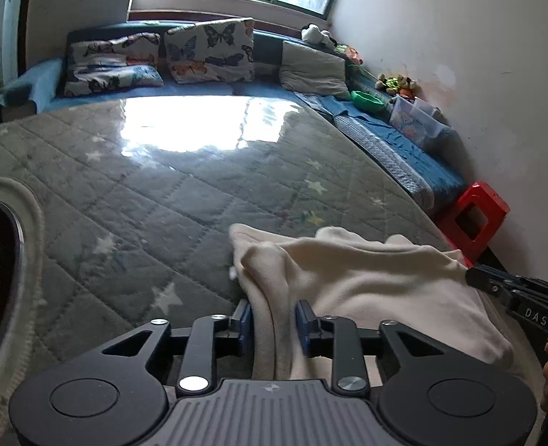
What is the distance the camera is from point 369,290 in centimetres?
17.9

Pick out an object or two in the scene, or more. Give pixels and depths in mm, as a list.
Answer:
- grey quilted star-pattern table (144, 202): 227 mm
- cream garment (363, 275): 187 mm

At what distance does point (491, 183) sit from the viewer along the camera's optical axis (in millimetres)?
1324

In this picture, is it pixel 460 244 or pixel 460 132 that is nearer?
pixel 460 244

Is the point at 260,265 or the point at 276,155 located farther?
the point at 276,155

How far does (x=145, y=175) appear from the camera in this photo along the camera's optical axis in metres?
0.25

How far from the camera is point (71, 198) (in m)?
0.20

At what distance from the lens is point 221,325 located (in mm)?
97

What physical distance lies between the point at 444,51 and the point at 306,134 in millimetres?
1903

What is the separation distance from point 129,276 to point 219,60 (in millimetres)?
1745

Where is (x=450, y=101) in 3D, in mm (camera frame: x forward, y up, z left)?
(1480, 885, -1248)

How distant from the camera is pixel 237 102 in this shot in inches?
18.07

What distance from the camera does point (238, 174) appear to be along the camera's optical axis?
29.3cm

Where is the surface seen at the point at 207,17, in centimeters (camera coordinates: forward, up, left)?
(164.5, 165.4, 52.0)

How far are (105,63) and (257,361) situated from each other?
1.70 meters

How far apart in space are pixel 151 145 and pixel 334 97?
5.951 ft

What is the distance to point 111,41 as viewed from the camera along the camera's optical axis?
3.708 ft

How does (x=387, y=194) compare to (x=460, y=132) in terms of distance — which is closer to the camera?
(x=387, y=194)
